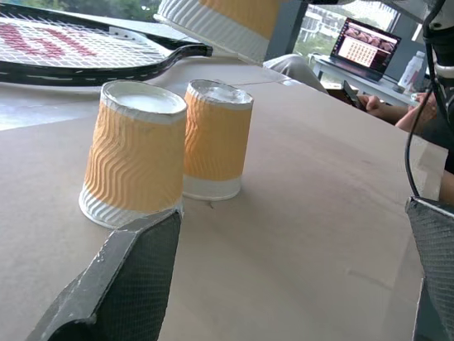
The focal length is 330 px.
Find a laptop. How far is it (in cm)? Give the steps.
Pixel: (365, 49)
Endpoints: (338, 38), (389, 61)
Span in pixels = sqrt((389 - 338)**2 + (61 - 38)**2) = 56 px
Real span ~ 27.2 cm
Depth = focal length * real span / span in pixels = 330 * 27.2 / 56 = 160.3 cm
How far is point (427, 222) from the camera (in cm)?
9.1
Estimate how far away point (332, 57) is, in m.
1.613
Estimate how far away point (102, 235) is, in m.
0.209
